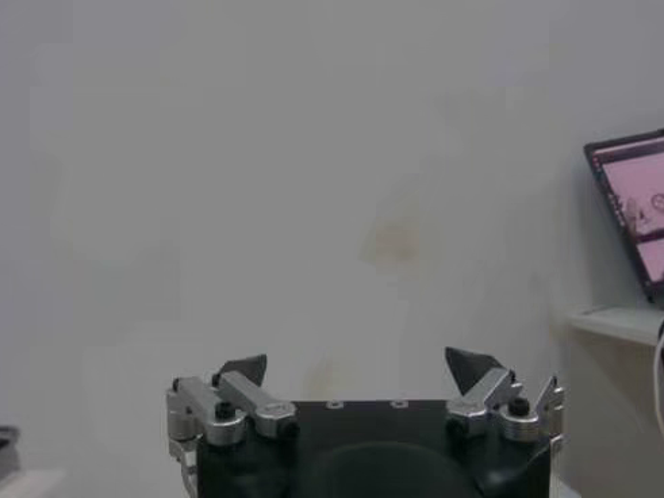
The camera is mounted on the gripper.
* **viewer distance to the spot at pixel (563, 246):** 69.2 cm.
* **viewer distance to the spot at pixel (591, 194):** 70.0 cm.
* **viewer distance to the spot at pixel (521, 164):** 68.9 cm.
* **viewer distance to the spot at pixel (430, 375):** 66.5 cm.
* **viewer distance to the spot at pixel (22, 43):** 61.8 cm.
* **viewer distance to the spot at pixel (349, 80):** 66.3 cm.
